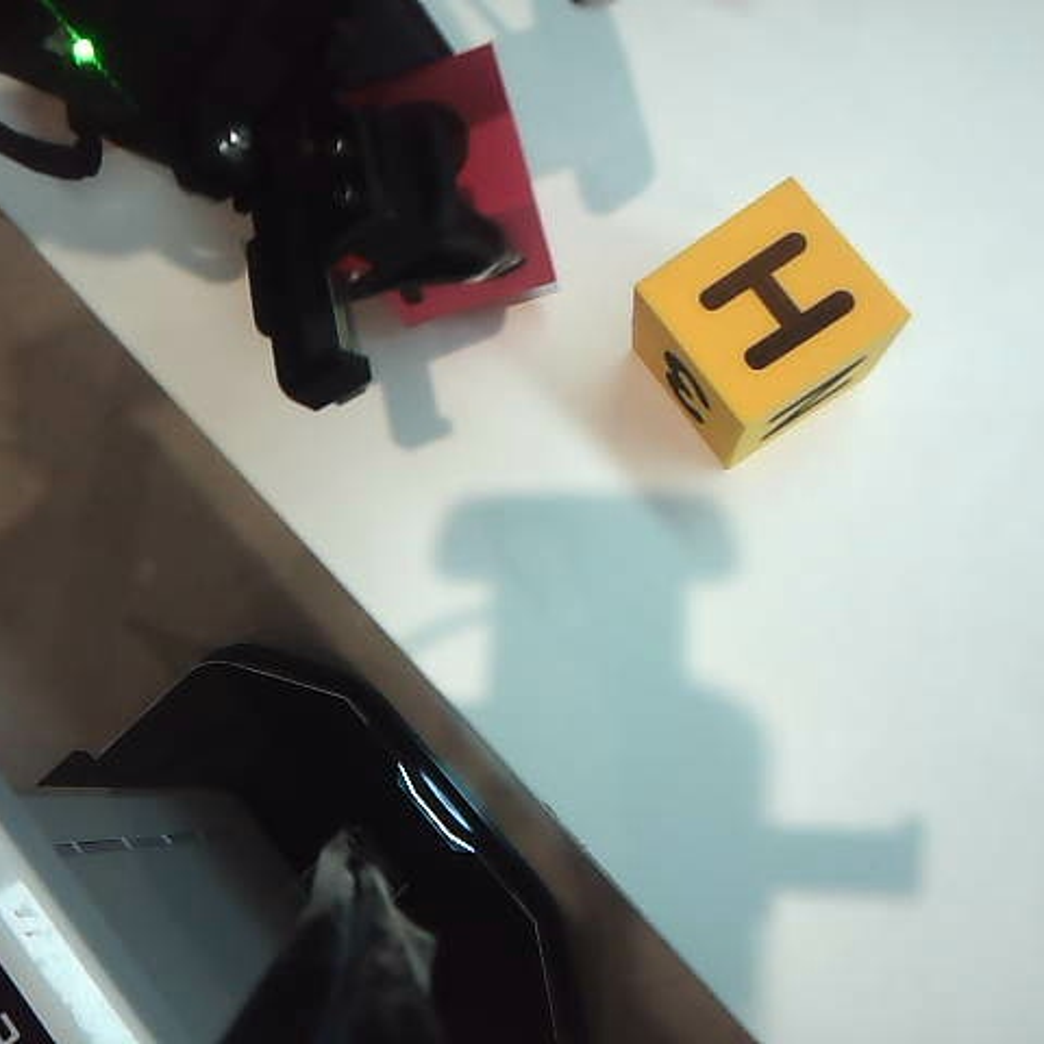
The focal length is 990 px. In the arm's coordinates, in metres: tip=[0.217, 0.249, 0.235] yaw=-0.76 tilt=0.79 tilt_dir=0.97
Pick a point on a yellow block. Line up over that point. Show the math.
Yellow block: at (766, 320)
Spot straight below the gripper: (537, 798)
Offset right in the picture ≈ 0.064 m
Offset up in the picture ≈ 0.124 m
Picture right, in the arm's axes = (cos(yaw), sin(yaw)) = (cos(-0.76), sin(-0.76)) = (0.725, -0.689)
Picture up, in the arm's axes = (-sin(yaw), cos(yaw)) = (0.689, 0.725)
Move = offset right × picture right + offset up × picture up = 0.064 × (0.725, -0.689) + 0.124 × (0.689, 0.725) = (0.132, 0.046) m
Target = tip + move = (0.217, 0.249) + (0.132, 0.046) = (0.349, 0.295) m
Length of the move = √(0.132² + 0.046²) = 0.140 m
Lined up already (within 0.02 m)? 0.140 ≥ 0.02, so no
